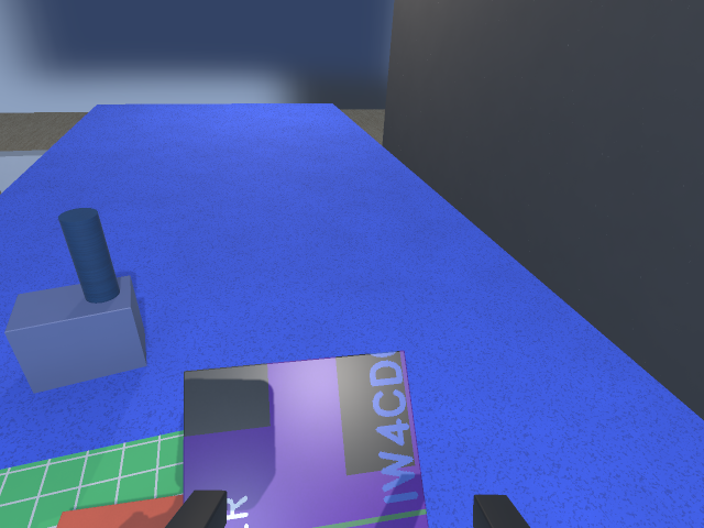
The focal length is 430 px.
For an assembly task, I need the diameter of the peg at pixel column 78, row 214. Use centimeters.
2
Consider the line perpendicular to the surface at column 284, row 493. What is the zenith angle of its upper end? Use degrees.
42
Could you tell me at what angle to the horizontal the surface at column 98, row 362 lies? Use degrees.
90
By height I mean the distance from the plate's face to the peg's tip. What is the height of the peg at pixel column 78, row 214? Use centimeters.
6
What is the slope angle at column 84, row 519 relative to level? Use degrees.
0
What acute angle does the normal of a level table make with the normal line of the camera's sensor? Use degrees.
59
